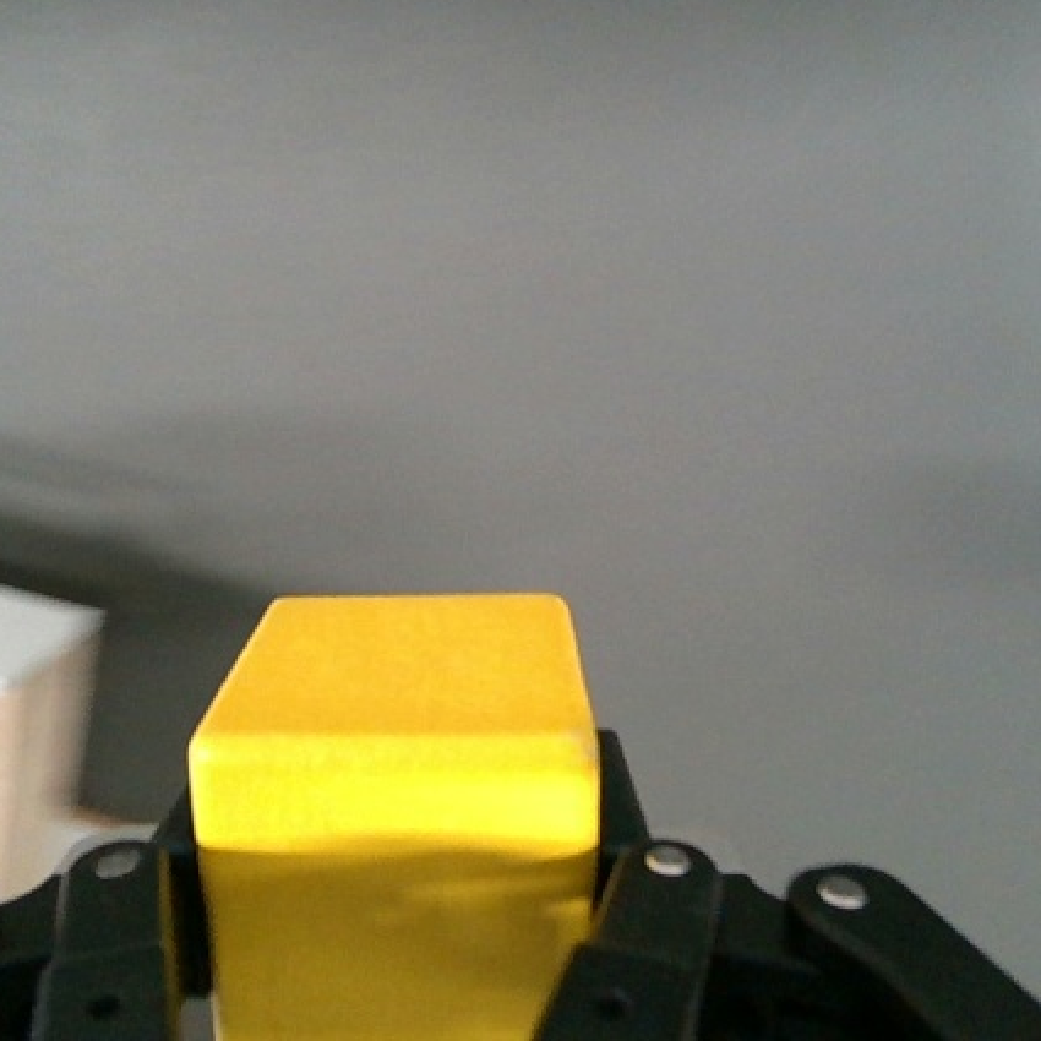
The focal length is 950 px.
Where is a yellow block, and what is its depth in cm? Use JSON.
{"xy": [395, 770], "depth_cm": 10.8}
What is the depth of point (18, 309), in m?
0.49
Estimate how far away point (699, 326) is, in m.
0.45
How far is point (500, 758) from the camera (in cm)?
10.8
